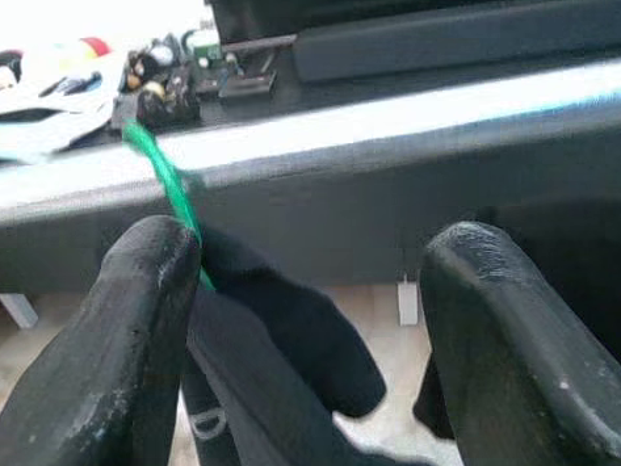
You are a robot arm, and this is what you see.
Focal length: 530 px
(1) I'm trying to figure out if point 487,317 or point 184,71 is closer to the camera. Which?
Solution: point 487,317
(2) Compute the depth of point 141,380 in camera coordinates. Answer in m.
Solution: 0.060 m
(3) In this picture, how far from the camera is point 152,13 (m)?
Solution: 1.056 m
